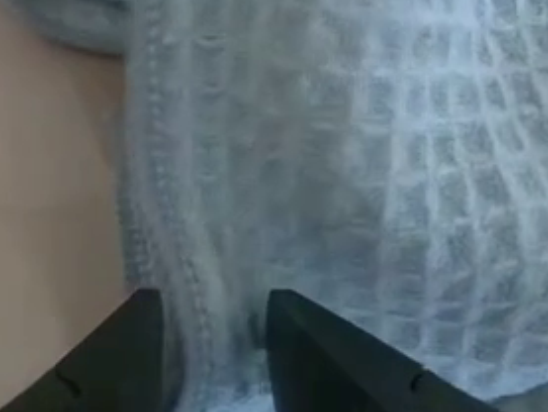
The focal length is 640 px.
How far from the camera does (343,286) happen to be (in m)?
0.115

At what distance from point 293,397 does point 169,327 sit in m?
0.024

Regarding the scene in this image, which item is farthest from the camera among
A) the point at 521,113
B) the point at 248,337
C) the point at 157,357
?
the point at 521,113

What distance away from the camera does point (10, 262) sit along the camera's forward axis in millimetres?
112

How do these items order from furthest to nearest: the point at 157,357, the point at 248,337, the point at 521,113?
the point at 521,113
the point at 248,337
the point at 157,357

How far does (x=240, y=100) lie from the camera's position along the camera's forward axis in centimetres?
11.4

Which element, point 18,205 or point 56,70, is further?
point 56,70

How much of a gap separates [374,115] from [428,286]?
0.031 meters

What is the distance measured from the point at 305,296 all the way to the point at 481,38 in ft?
0.206

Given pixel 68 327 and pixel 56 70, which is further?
pixel 56 70

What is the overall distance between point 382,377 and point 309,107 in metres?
0.053

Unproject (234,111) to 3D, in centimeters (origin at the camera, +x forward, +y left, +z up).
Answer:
(11.4, 0.7, 1.6)

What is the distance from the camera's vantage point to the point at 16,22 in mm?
143

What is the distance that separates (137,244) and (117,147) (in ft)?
0.105

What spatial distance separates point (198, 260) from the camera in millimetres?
107

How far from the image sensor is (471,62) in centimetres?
13.2

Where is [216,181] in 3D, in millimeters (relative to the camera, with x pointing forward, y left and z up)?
(112, 10, 4)

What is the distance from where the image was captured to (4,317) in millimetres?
107

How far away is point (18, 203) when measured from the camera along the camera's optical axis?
0.119 metres

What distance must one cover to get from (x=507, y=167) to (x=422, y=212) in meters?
0.022

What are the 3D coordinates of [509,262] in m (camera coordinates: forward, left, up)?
(0.122, -0.040, -0.010)

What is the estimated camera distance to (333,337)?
0.087 m
